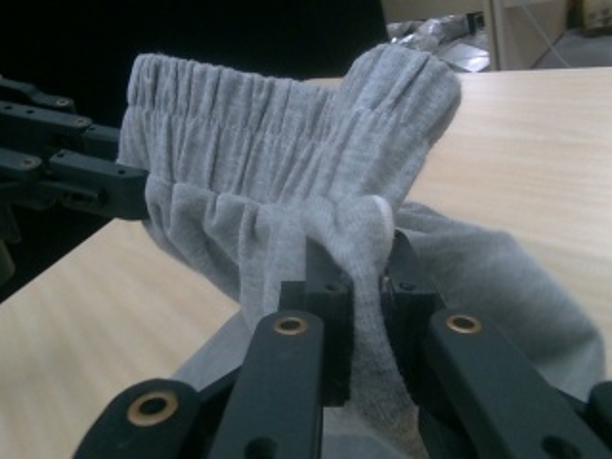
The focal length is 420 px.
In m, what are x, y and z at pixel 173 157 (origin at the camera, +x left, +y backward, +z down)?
(0.053, -0.167, -0.029)

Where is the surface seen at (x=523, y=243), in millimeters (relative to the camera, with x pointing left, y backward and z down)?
(-133, -252, 9)

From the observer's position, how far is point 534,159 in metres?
0.31

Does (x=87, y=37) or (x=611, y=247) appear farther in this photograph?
(x=87, y=37)

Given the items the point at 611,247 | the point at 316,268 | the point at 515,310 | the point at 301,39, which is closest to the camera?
the point at 316,268

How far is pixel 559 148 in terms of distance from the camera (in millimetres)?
306

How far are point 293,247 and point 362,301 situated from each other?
0.04 meters

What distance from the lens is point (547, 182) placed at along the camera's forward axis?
0.934 feet

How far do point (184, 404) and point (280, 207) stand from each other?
0.305 feet

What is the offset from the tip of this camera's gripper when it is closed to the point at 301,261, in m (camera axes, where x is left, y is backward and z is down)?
(0.012, 0.001, 0.002)

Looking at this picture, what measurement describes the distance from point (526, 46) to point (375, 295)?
6.393 feet

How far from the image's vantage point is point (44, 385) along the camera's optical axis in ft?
1.04

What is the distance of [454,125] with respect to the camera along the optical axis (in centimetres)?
38.3

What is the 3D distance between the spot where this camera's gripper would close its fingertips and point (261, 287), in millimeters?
39

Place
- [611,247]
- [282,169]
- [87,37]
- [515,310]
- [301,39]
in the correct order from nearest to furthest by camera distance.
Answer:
[282,169] → [515,310] → [611,247] → [87,37] → [301,39]

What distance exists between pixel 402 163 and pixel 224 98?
0.278ft

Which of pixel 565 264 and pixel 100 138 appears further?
pixel 565 264

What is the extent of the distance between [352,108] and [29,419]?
1.046 ft

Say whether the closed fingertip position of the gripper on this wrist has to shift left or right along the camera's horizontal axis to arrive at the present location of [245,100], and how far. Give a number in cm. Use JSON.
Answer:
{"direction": "left", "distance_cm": 3.4}

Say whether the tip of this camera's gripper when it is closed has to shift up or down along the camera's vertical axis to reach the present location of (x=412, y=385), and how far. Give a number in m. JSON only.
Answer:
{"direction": "down", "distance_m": 0.025}

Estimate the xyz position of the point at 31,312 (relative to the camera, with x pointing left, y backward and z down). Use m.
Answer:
(0.267, -0.407, 0.081)

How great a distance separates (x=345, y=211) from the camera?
100mm

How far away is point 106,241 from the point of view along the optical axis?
463 mm

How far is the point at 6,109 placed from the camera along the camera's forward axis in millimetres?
195

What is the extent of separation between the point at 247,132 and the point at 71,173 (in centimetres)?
7.4

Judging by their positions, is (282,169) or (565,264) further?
(565,264)

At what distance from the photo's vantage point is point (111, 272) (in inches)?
16.07
